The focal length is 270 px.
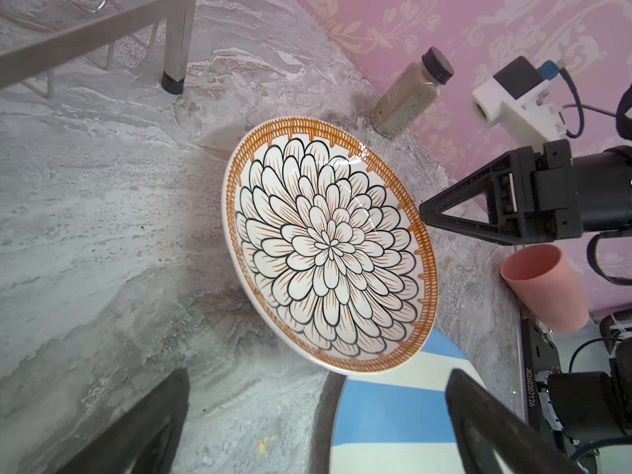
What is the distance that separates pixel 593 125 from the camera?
0.396m

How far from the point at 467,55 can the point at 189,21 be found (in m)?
0.420

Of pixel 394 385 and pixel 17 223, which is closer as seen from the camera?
pixel 17 223

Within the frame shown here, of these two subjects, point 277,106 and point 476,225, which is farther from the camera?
point 277,106

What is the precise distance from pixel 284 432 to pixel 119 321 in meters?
0.112

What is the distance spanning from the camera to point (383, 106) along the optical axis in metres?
0.367

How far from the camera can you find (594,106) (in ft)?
1.259

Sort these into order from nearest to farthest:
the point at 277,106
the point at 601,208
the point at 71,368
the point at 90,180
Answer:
the point at 71,368
the point at 90,180
the point at 601,208
the point at 277,106

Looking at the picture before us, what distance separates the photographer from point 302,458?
0.165 meters

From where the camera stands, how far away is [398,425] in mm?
204

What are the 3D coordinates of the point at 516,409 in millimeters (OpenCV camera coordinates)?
(223, 179, 298)

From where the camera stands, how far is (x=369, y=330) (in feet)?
0.693

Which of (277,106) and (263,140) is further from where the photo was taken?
(277,106)

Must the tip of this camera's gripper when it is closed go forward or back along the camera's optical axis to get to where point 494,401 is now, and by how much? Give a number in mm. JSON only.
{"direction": "back", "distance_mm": 18}

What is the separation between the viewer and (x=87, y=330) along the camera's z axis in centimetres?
13.5

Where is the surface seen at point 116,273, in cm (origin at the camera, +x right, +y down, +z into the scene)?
(-11.2, 1.9, 15.1)

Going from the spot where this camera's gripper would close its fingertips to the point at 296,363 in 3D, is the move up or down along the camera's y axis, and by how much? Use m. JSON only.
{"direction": "down", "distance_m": 0.033}

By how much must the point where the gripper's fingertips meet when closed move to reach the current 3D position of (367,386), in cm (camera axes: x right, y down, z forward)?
(3.9, 5.6, 10.6)

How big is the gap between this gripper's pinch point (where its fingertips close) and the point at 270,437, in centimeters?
9.4

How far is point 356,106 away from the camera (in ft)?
1.250

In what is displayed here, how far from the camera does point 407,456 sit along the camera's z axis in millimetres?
198

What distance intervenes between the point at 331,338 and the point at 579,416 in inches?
12.25

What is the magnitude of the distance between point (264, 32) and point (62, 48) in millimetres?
285

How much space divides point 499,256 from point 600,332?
0.351 metres

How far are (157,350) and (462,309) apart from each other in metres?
0.316

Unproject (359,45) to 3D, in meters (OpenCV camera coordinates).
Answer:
(0.078, -0.319, 0.469)

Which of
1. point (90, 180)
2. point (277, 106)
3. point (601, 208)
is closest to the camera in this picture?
point (90, 180)
